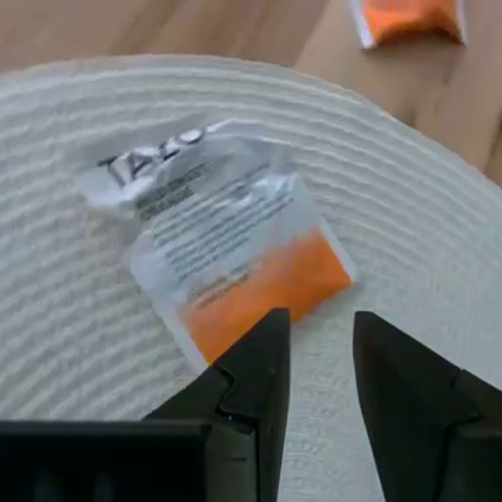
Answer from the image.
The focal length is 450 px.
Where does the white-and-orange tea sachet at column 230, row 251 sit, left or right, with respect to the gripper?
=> left
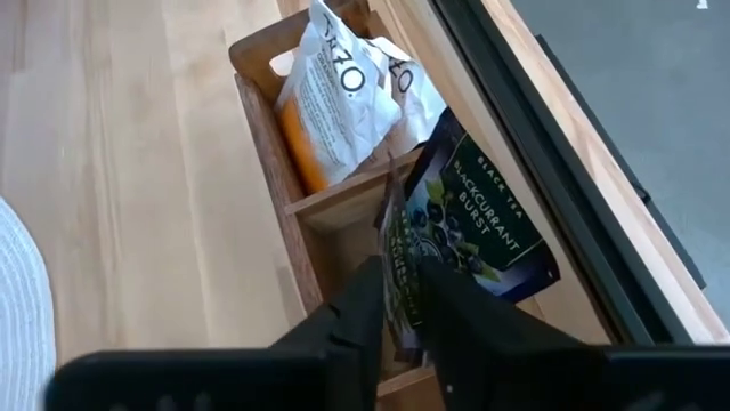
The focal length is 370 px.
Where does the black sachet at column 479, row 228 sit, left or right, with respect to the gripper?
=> right
